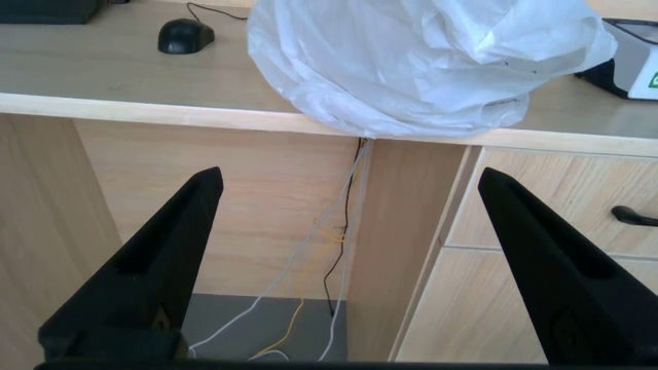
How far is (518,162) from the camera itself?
0.293 metres

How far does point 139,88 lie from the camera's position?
0.289m

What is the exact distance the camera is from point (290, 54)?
29.2cm

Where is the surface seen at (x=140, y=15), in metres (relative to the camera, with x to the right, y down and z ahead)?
(-0.301, -0.279, 0.514)

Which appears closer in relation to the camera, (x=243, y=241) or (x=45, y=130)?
(x=45, y=130)

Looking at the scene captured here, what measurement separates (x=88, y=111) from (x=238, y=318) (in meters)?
0.993

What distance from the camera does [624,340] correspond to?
6.5 cm

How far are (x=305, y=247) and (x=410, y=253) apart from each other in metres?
0.575

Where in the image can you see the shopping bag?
(432, 62)

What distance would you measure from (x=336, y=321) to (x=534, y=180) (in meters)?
0.940

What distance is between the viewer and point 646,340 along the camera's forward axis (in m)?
0.063

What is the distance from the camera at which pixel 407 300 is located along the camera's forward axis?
48.4cm

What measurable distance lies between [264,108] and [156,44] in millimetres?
231

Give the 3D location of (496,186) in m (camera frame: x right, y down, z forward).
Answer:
(0.060, -0.001, 0.118)

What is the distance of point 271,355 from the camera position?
1044 millimetres

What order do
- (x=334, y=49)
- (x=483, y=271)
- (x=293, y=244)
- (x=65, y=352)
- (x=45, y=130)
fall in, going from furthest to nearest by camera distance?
(x=293, y=244) > (x=45, y=130) > (x=483, y=271) > (x=334, y=49) > (x=65, y=352)

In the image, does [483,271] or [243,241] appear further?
[243,241]

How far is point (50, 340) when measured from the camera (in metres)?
0.062
